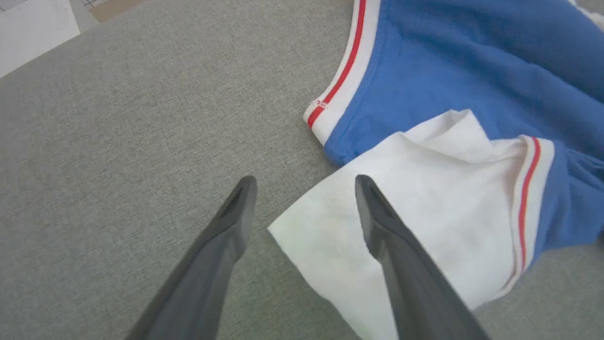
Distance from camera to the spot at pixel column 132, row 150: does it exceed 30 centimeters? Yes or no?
no

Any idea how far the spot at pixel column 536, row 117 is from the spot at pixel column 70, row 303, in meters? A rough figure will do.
approx. 0.27 meters

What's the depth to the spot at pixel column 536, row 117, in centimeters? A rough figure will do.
approx. 15 centimeters

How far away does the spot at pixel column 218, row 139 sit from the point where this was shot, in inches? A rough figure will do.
approx. 6 inches

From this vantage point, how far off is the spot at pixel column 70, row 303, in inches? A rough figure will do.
approx. 5 inches

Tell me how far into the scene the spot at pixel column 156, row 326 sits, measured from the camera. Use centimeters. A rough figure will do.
approx. 5 centimeters

